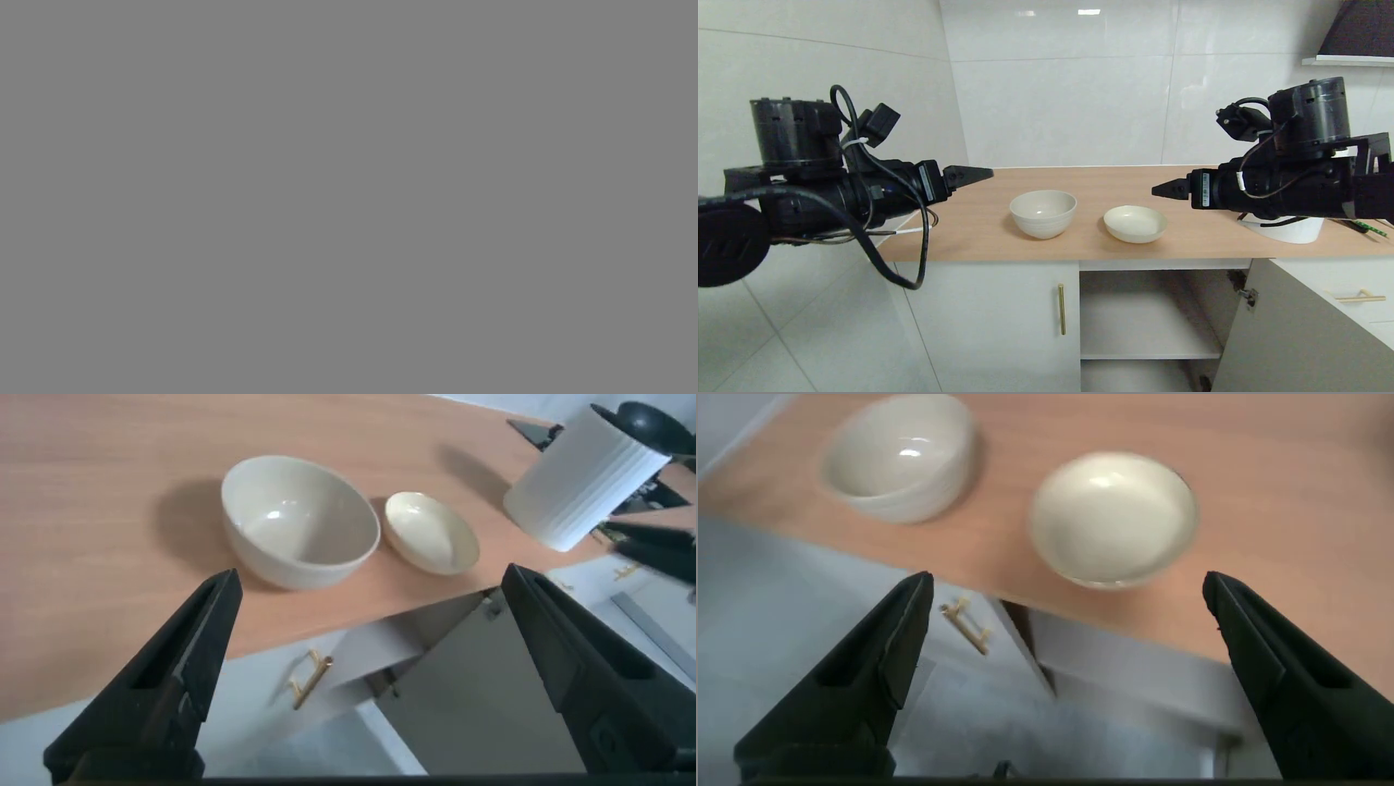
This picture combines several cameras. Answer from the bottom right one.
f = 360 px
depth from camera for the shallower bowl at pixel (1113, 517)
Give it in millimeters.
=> 323
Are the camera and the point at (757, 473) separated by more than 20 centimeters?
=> yes
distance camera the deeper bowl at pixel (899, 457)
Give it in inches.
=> 15.2
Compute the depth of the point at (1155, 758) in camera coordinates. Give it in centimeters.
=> 91.0
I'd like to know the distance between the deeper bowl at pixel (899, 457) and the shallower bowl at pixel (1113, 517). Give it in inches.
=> 9.6
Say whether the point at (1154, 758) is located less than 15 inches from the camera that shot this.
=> no
